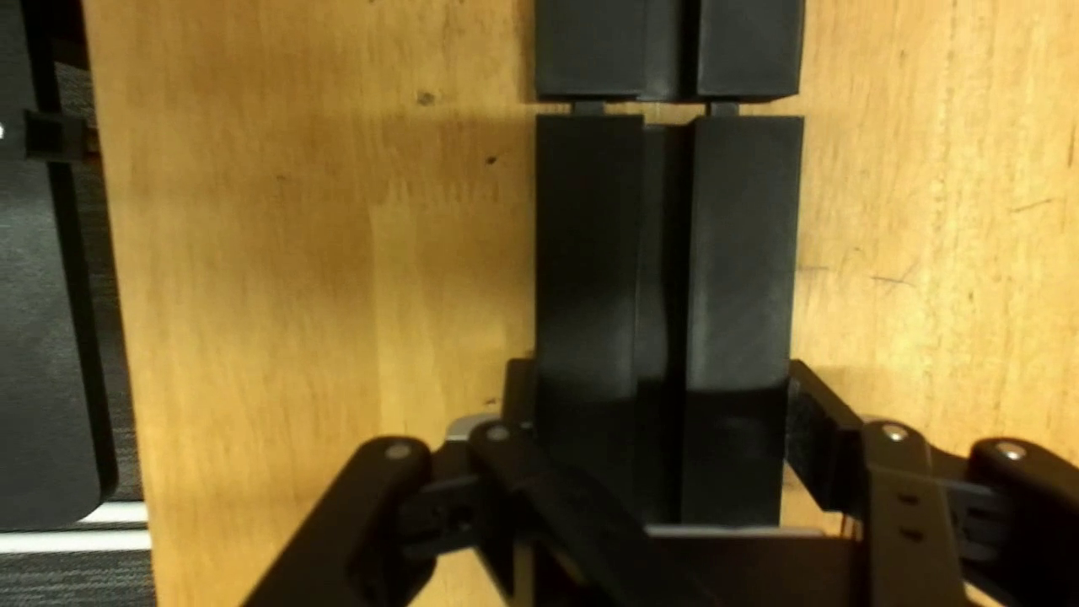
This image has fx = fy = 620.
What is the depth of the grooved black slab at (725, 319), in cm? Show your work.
Real size ≈ 2.6 cm
Edge pixels: (689, 318), (790, 321)
Size in the image = √((790 - 689)² + (321 - 318)²) = 101 px
Distance = focal length · real size / size in the image = 620 · 2.6 / 101 = 16.0 cm
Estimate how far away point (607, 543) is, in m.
0.08
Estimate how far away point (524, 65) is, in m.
0.16
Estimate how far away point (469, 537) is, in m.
0.12
